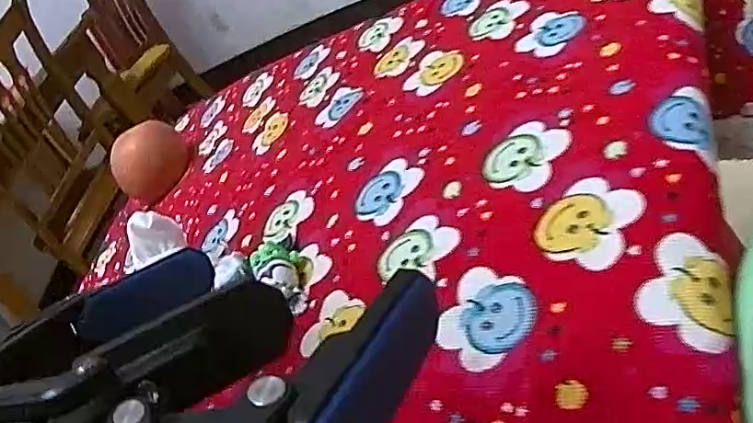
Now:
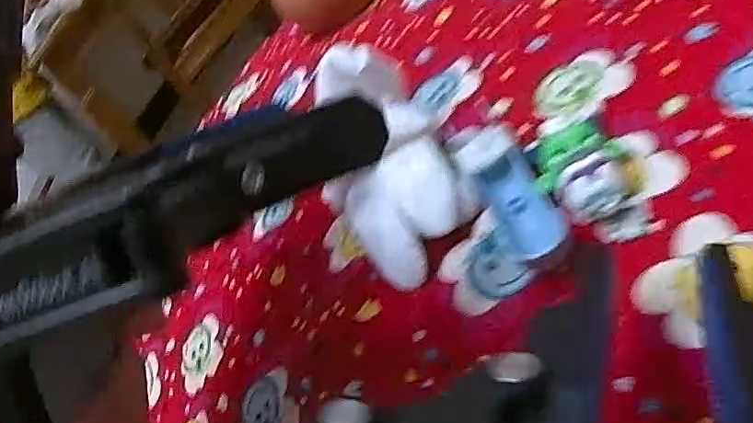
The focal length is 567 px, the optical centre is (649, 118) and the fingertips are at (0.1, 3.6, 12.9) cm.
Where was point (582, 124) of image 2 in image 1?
[276, 244]
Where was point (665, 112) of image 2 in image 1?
[326, 227]
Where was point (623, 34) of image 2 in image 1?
[314, 174]
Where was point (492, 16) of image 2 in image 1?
[250, 172]
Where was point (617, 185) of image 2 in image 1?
[287, 280]
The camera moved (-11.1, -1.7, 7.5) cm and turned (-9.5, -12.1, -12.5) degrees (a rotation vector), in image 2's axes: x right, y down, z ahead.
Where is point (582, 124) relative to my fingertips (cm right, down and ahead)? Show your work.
Same point in image 1: (276, 244)
Lens distortion: too large to triangulate
Depth ≈ 17.8 cm
Right of the camera = (x − centre x) × depth / focal length = (582 − 649) × 17.8 / 567 = -2.1 cm
Down from the camera = (y − centre y) × depth / focal length = (124 − 118) × 17.8 / 567 = 0.2 cm
Offset = (right, down, depth) − fingertips = (-2.1, 0.2, 17.8) − (0.1, 3.6, 12.9) = (-2.2, -3.4, 4.9) cm
If I closed now, would that point be between the fingertips? no
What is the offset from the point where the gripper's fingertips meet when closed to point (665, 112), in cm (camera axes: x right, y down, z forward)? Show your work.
Same point in image 1: (326, 227)
Lens distortion: too large to triangulate
Depth ≈ 19.3 cm
Right of the camera = (x − centre x) × depth / focal length = (665 − 649) × 19.3 / 567 = 0.5 cm
Down from the camera = (y − centre y) × depth / focal length = (112 − 118) × 19.3 / 567 = -0.2 cm
Offset = (right, down, depth) − fingertips = (0.5, -0.2, 19.3) − (0.1, 3.6, 12.9) = (0.4, -3.8, 6.4) cm
If I closed now, would that point be between the fingertips? no
